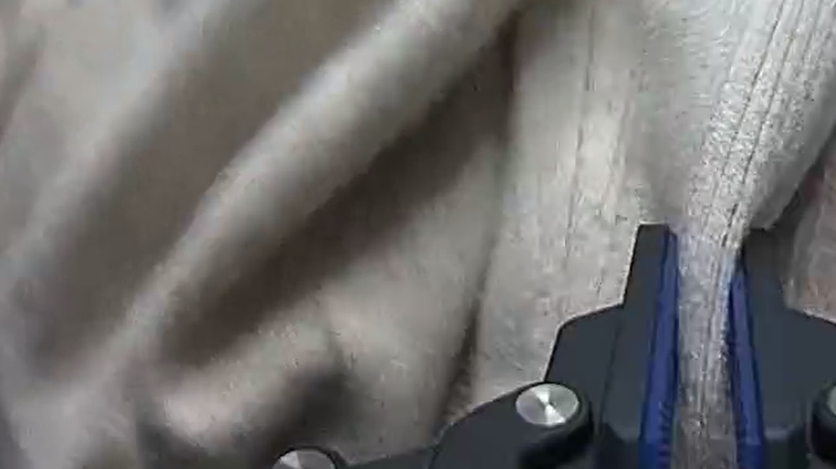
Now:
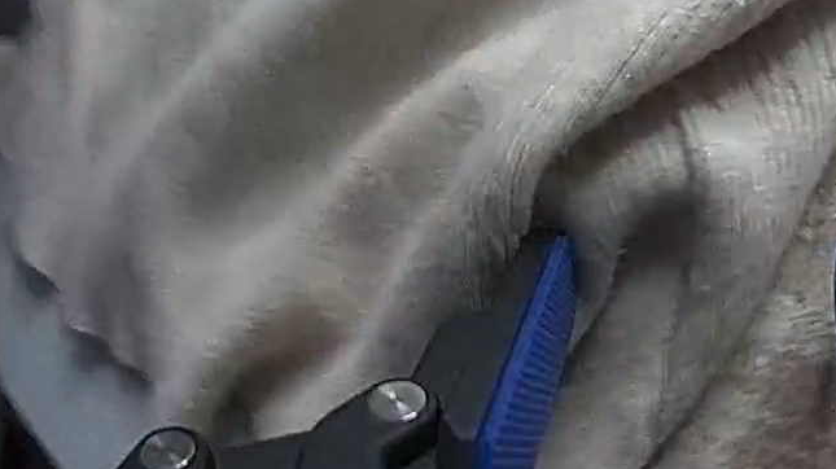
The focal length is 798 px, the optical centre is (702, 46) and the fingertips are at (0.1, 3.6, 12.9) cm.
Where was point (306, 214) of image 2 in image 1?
[107, 374]
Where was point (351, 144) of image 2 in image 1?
[131, 312]
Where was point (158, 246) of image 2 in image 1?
[15, 401]
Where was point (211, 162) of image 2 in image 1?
[40, 328]
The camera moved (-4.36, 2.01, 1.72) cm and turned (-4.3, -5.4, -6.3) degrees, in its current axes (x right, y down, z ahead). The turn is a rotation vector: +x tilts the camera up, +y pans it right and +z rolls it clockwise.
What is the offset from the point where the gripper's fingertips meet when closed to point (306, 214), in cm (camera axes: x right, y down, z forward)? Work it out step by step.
In image 1: (107, 374)
Lens distortion: too large to triangulate
Estimated depth ≈ 14.4 cm
Right of the camera ≈ -8.0 cm
Down from the camera ≈ 3.4 cm
Offset = (right, down, depth) - fingertips = (-8.0, 3.4, 14.4) - (0.1, 3.6, 12.9) = (-8.1, -0.2, 1.5) cm
Between the fingers? no
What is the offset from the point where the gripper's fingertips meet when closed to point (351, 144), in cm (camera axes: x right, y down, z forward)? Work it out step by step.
In image 1: (131, 312)
Lens distortion: too large to triangulate
Estimated depth ≈ 14.6 cm
Right of the camera ≈ -6.9 cm
Down from the camera ≈ 1.9 cm
Offset = (right, down, depth) - fingertips = (-6.9, 1.9, 14.6) - (0.1, 3.6, 12.9) = (-7.0, -1.7, 1.7) cm
Between the fingers? no
